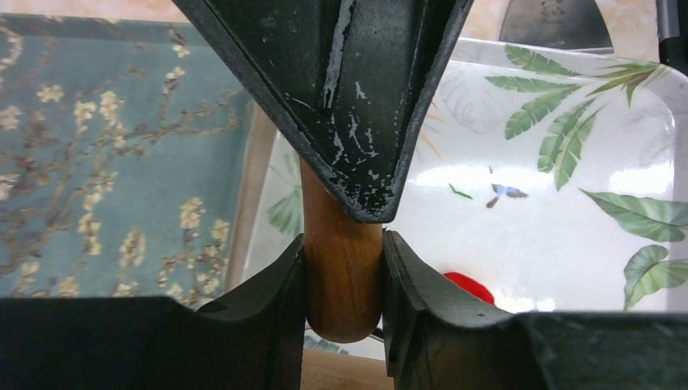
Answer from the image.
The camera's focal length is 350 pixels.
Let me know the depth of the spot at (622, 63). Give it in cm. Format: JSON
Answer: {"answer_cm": 25.8}
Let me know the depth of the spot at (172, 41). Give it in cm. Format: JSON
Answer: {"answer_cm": 30.8}
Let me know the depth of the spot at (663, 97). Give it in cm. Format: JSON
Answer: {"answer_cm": 26.3}
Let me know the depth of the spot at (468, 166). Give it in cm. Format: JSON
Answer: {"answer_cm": 26.8}
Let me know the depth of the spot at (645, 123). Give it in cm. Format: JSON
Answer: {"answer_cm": 26.3}
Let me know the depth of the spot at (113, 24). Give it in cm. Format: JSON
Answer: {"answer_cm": 31.1}
